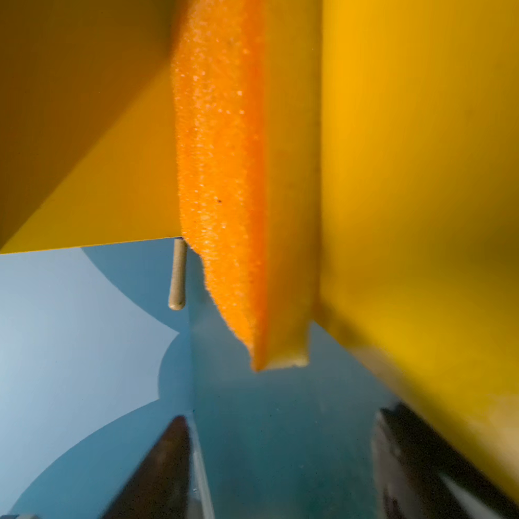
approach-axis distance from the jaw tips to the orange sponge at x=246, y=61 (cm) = 2
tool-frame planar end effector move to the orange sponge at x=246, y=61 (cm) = 0 to the left / 8 up
